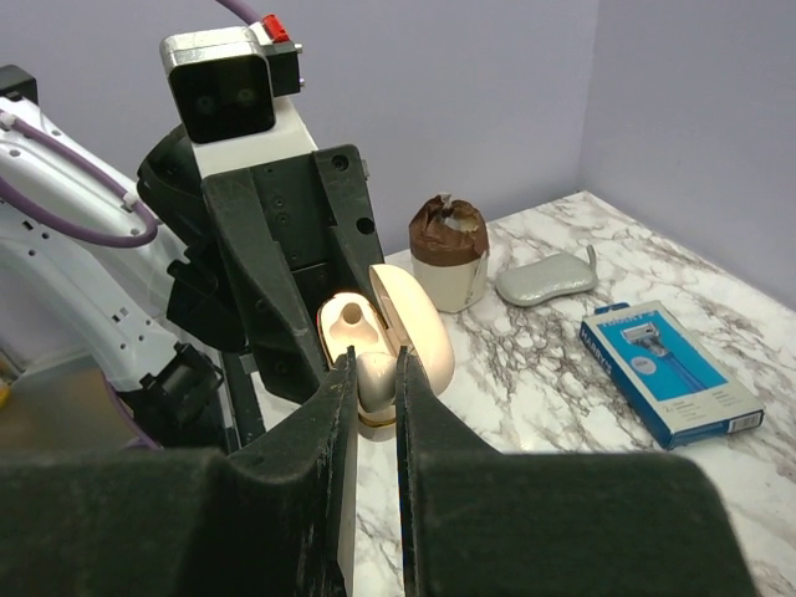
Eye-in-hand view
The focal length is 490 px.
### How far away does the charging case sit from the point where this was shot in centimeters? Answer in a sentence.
The charging case sits 17.9 cm from the camera.

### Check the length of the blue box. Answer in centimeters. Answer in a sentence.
Judging from the image, the blue box is about 20.2 cm long.

